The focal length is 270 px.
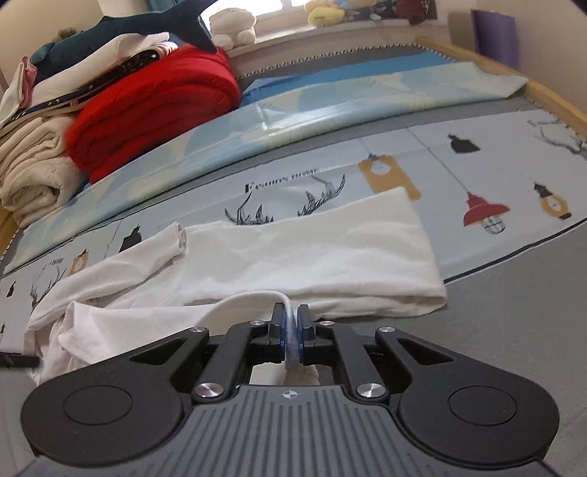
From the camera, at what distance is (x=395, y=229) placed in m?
0.275

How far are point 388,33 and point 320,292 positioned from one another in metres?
1.237

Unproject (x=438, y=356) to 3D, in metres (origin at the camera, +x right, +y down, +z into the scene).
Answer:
(0.044, 0.033, 0.069)

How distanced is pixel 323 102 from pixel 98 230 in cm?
61.2

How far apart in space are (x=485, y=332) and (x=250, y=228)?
0.978ft

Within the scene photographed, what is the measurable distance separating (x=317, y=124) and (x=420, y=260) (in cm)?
37.4

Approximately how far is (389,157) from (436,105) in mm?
243

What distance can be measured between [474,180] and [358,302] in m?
0.265

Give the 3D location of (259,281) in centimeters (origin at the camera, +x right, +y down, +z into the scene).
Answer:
(-3.4, 3.6, 28.9)

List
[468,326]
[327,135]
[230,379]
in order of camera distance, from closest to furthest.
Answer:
[230,379] → [468,326] → [327,135]

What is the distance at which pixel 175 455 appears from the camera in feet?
0.116

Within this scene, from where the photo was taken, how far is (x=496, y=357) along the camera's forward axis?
0.183 m

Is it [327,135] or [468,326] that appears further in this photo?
[327,135]

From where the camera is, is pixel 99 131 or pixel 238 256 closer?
pixel 238 256

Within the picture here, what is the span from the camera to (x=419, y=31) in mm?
850

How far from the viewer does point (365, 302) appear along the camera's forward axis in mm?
240

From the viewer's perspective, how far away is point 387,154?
41.0 centimetres

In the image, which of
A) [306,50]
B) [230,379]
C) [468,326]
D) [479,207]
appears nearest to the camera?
[230,379]

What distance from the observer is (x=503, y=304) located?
21.0cm

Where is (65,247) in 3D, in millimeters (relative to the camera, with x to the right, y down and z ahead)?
(-587, -2, 528)

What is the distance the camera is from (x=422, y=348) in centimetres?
7.6

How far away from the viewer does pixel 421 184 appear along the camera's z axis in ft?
1.138

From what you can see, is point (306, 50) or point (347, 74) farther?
point (306, 50)
